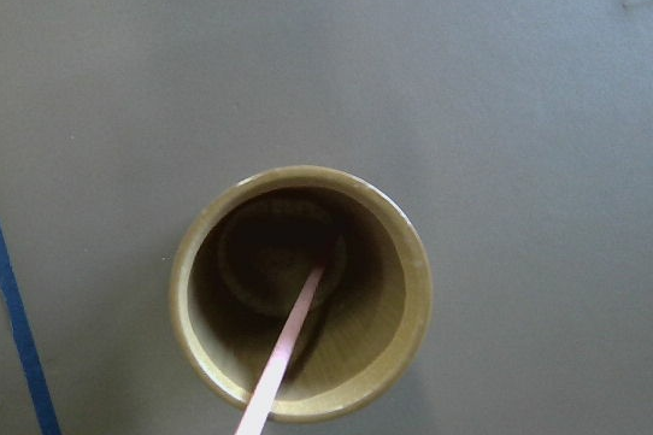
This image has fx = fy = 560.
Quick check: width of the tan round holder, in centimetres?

About 8.4 centimetres across.

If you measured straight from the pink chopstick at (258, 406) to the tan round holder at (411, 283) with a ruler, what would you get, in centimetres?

~6.3 centimetres

